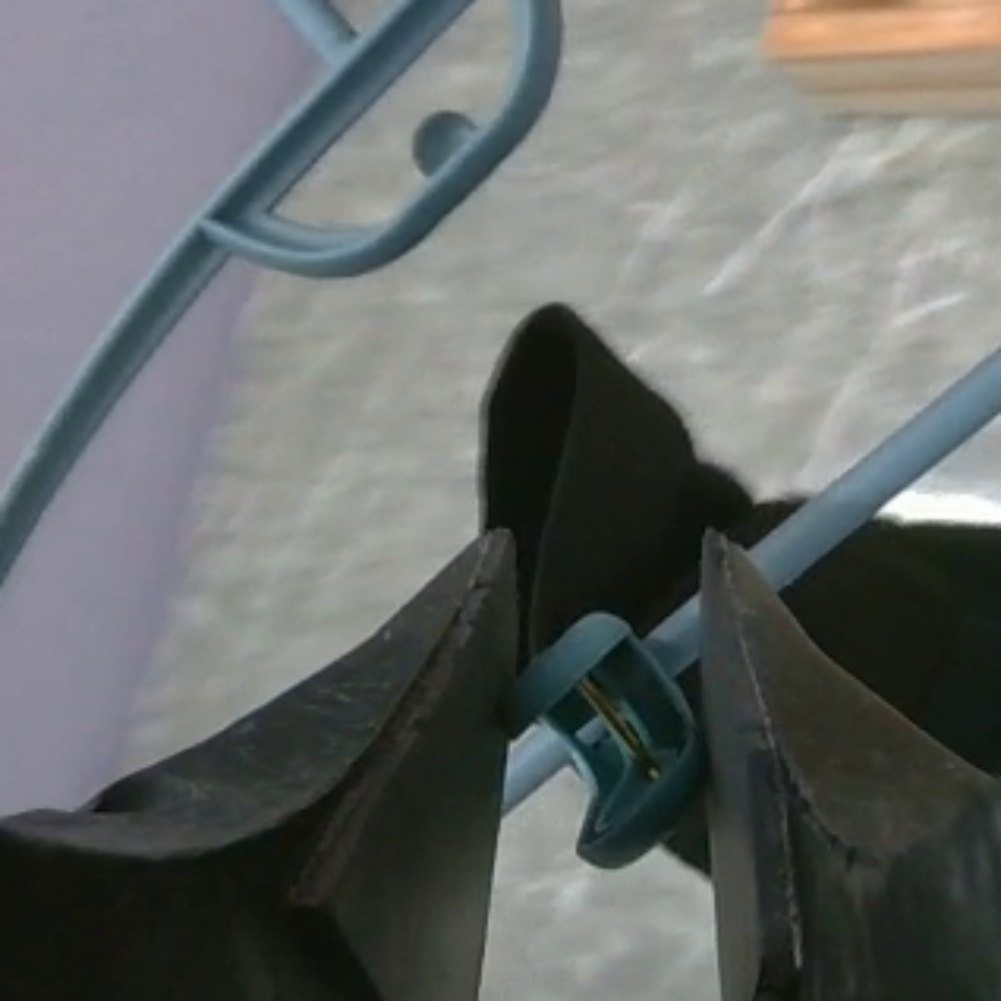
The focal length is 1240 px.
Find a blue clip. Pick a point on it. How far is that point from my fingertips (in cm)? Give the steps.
Where the fingertips would meet: at (605, 574), depth ≈ 14.9 cm
Blue clip: at (596, 687), depth ≈ 14.2 cm
Forward = object depth − fingertip depth = 14.2 − 14.9 = -0.7 cm
Right of the fingertips ≈ -0.1 cm
Down from the fingertips ≈ 1.2 cm
Total distance = √(forward² + right² + down²) = √((-0.7)² + (-0.1)² + 1.2²) = 1.4 cm
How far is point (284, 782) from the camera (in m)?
0.077
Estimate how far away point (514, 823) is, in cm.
49.2
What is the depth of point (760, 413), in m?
0.470
